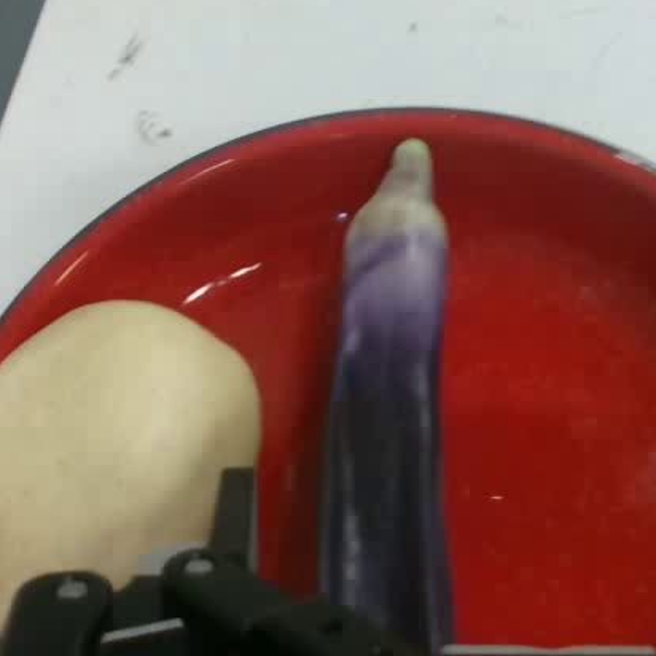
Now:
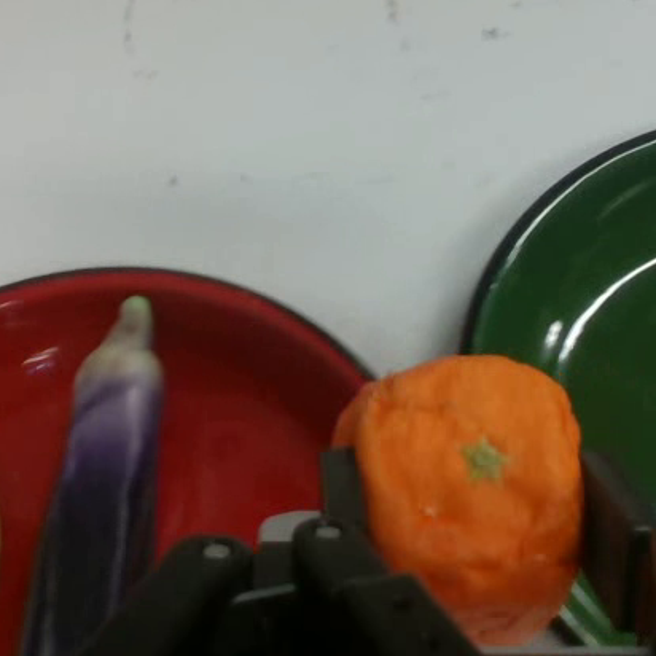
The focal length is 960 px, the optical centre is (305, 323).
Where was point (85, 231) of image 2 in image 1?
[311, 88]
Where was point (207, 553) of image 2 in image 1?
on the gripper
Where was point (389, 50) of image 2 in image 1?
out of view
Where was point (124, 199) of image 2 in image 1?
[355, 51]
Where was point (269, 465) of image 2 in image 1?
[577, 343]
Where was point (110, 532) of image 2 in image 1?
[412, 411]
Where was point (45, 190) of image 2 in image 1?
[259, 45]
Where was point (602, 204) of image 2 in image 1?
out of view
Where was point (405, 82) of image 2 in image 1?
out of view
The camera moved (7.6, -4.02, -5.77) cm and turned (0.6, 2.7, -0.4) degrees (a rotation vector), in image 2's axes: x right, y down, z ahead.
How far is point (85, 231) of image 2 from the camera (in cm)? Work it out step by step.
In image 1: (311, 88)
Lens distortion: small
Corrected for the turn = (311, 88) rotated by (-0.6, -2.7, 0.4) degrees = (267, 98)
Parallax in x = 267 − 85 = 182 px
Pixels from centre = 267 − 305 = -38 px
Depth = (focal length × move right − pixels from centre × move ahead) ÷ parallax = (960 × 7.6 − (-38) × (-5.77)) ÷ 182 = (7296 − 219.26) ÷ 182 = 7076.74 ÷ 182 = 38.9 cm
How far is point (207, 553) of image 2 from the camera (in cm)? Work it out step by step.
In image 1: it moves with the camera, so can't triangulate
Estimated depth ≈ 13.3 cm
